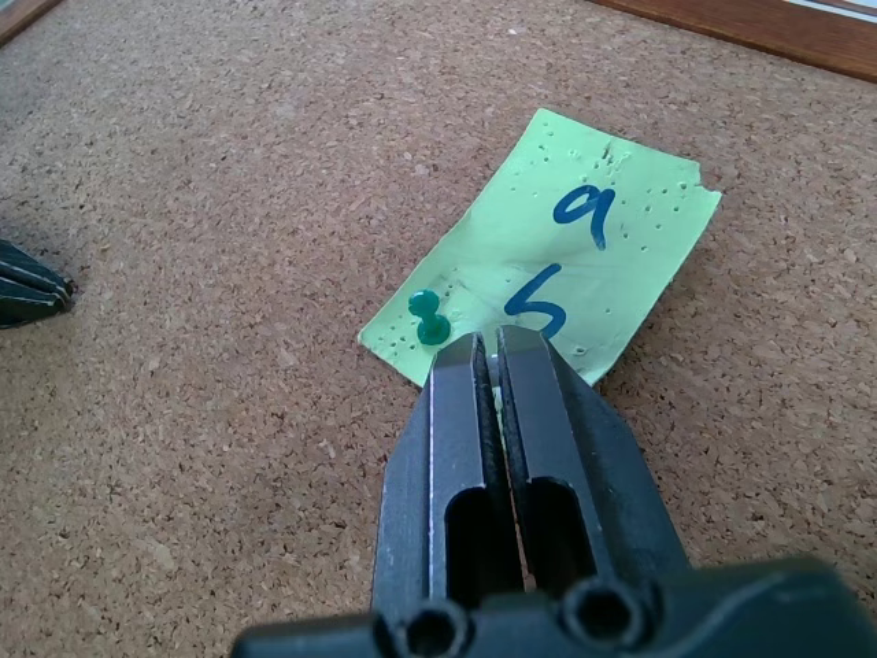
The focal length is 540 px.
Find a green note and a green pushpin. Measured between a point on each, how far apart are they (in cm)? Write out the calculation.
Green note: at (574, 240), depth ≈ 13.5 cm
Green pushpin: at (428, 318), depth ≈ 12.5 cm
Difference across the image ≈ 4.2 cm
Depth difference = 13.5 - 12.5 = 1.0 cm
Straight-line distance = sqrt(difference across the image^2 + depth difference^2) = sqrt(4.2^2 + 1.0^2) = 4.3 cm
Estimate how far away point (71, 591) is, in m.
0.115
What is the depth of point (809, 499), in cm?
10.6
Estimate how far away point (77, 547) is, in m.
0.119
